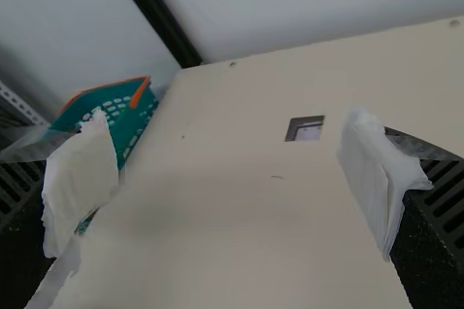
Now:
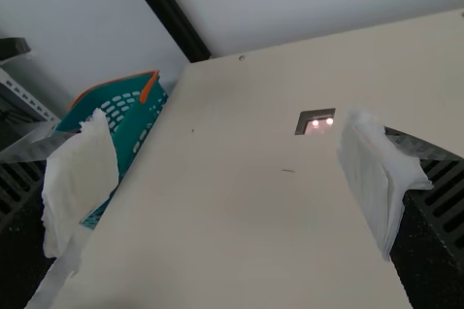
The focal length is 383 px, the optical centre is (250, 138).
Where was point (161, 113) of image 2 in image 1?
[152, 118]
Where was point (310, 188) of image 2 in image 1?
[299, 195]
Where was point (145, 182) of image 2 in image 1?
[134, 187]
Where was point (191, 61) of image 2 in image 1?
[183, 67]
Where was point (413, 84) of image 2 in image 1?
[401, 91]
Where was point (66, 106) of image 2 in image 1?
[56, 110]
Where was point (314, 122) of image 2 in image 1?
[304, 129]
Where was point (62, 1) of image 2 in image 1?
[53, 5]
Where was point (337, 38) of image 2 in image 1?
[327, 45]
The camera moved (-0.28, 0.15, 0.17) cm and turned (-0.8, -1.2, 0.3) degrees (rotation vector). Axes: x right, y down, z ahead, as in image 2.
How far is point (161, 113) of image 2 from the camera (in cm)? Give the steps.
Match in image 1: (152, 118)
Lens distortion: small
With the camera's turn undone = (152, 118) rotated by (0.8, 1.2, -0.3) degrees = (160, 113)
Shift in x = 160 - 161 = -1 px, too small to triangulate
Depth by eye ≈ 86.2 cm
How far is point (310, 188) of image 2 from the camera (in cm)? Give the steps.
Match in image 1: (299, 195)
Lens distortion: small
With the camera's turn undone = (299, 195) rotated by (0.8, 1.2, -0.3) degrees = (307, 189)
Shift in x = 307 - 310 = -3 px, too small to triangulate
Depth by eye ≈ 54.4 cm
